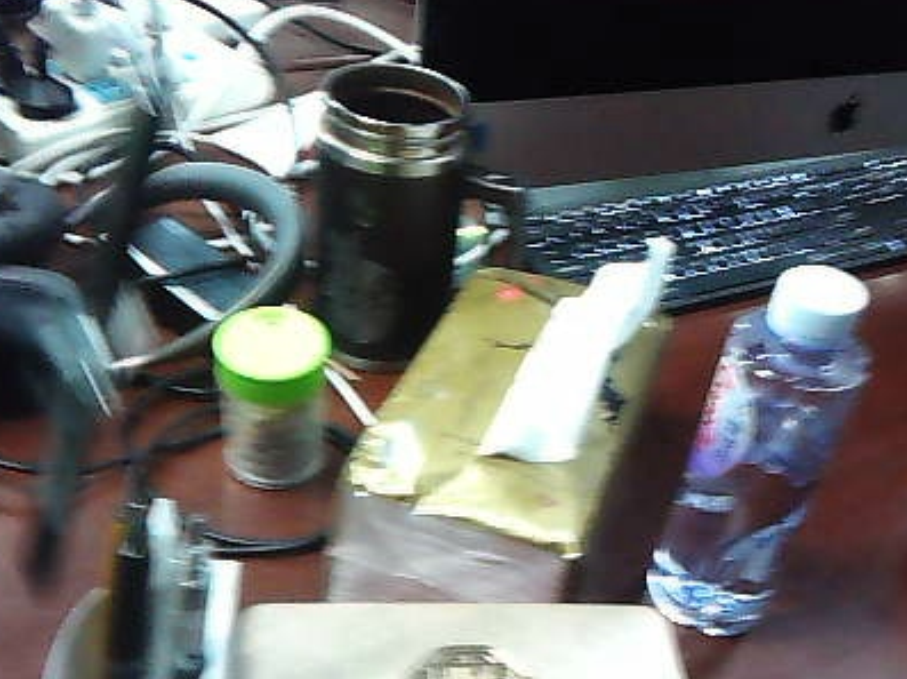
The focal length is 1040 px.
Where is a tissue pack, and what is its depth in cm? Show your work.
Pixel: (439, 524)
Opposite edges: (380, 416), (604, 495)
Size in the image = sqrt((604 - 380)**2 + (495 - 416)**2) = 238 px
Real size ~ 9.9 cm
Depth = focal length * real size / size in the image = 1040 * 9.9 / 238 = 43.3 cm
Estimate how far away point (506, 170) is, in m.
0.64
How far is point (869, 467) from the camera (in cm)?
60.0
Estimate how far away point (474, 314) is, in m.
0.50
